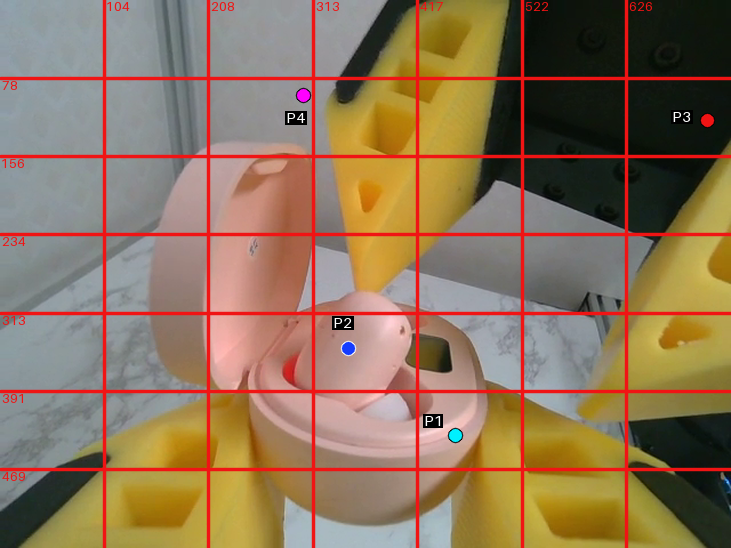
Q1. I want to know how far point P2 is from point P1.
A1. 0.7 inches

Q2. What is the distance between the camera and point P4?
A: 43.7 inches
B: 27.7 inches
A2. B: 27.7 inches

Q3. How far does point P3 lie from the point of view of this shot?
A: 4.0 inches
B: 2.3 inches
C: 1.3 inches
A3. A: 4.0 inches

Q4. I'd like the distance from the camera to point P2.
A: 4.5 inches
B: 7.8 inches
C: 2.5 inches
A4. C: 2.5 inches

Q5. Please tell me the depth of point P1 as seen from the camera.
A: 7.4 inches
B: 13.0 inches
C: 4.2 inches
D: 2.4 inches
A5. D: 2.4 inches

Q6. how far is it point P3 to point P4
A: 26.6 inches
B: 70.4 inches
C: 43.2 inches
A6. A: 26.6 inches

